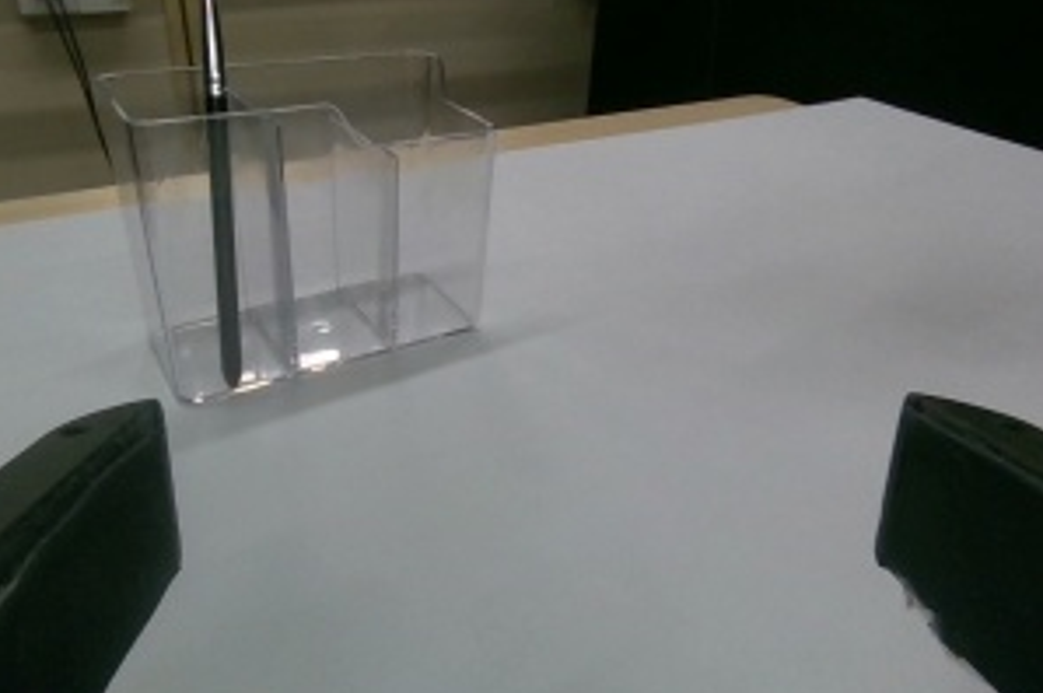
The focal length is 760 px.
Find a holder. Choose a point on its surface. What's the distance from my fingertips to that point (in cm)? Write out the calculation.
Where the fingertips would meet: at (517, 428), depth ~ 11.4 cm
Holder: at (341, 166), depth ~ 25.0 cm
Forward = object depth - fingertip depth = 25.0 - 11.4 = 13.6 cm
Right of the fingertips ~ -4.6 cm
Down from the fingertips ~ -7.7 cm
Straight-line distance = sqrt(forward**2 + right**2 + down**2) = sqrt(13.6**2 + (-4.6)**2 + (-7.7)**2) = 16.3 cm
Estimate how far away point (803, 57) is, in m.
1.283
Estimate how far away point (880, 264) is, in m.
0.399
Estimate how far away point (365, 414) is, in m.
0.274
